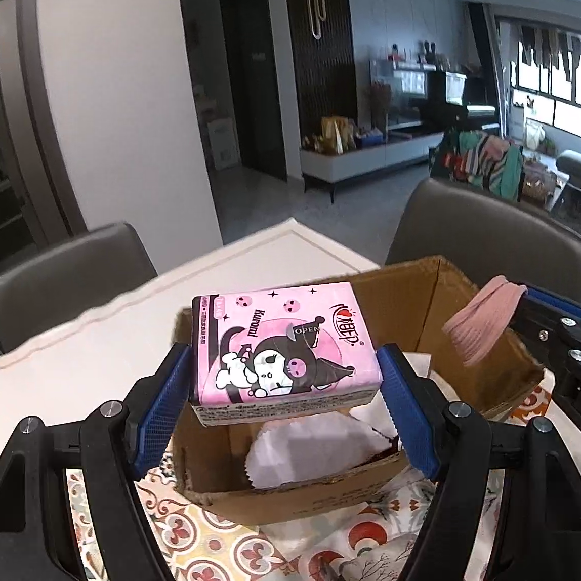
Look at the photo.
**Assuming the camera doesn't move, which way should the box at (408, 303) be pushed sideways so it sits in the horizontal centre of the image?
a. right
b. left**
b. left

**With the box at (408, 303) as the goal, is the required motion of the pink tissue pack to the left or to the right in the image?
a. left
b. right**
b. right

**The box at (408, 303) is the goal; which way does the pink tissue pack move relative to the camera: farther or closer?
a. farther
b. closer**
a. farther

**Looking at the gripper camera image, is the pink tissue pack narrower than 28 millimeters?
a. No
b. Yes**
a. No

